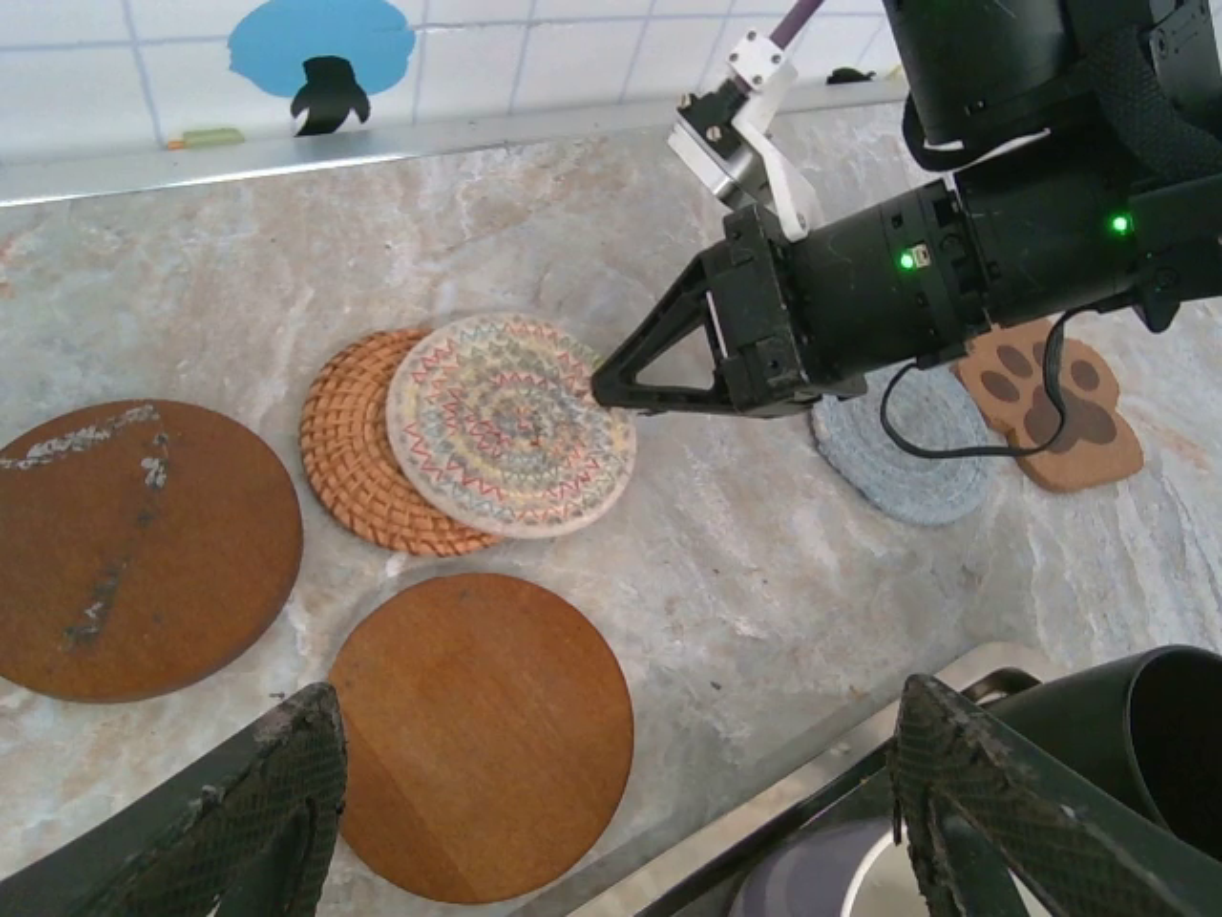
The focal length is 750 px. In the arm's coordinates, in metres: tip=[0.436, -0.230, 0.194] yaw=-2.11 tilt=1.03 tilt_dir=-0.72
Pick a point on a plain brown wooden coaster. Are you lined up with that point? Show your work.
Plain brown wooden coaster: at (482, 736)
Spot straight below the gripper: (464, 826)
Gap right in the image: about 0.003 m
Gap up in the image: about 0.028 m
Image right, in the arm's axes = (cos(yaw), sin(yaw)) = (cos(-2.11), sin(-2.11)) = (-0.513, -0.858)
Image up, in the arm's axes = (-sin(yaw), cos(yaw)) = (0.858, -0.513)
Move = gap right * image right + gap up * image up = 0.003 * (-0.513, -0.858) + 0.028 * (0.858, -0.513) = (0.022, -0.017) m
Goal = tip + move = (0.436, -0.230) + (0.022, -0.017) = (0.458, -0.247) m
Length of the move = sqrt(0.022^2 + (-0.017)^2) = 0.028 m
Lined up (within 0.02 m)? 0.028 >= 0.02, so no
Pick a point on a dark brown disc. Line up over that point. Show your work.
Dark brown disc: at (134, 545)
Spot straight below the gripper: (464, 826)
Gap right in the image: about -0.120 m
Gap up in the image: about 0.084 m
Image right, in the arm's axes = (cos(yaw), sin(yaw)) = (cos(-2.11), sin(-2.11)) = (-0.513, -0.858)
Image up, in the arm's axes = (-sin(yaw), cos(yaw)) = (0.858, -0.513)
Move = gap right * image right + gap up * image up = -0.120 * (-0.513, -0.858) + 0.084 * (0.858, -0.513) = (0.134, 0.060) m
Goal = tip + move = (0.436, -0.230) + (0.134, 0.060) = (0.570, -0.170) m
Length of the move = sqrt(0.134^2 + 0.060^2) = 0.147 m
Lined up already (within 0.02 m)? 0.147 >= 0.02, so no
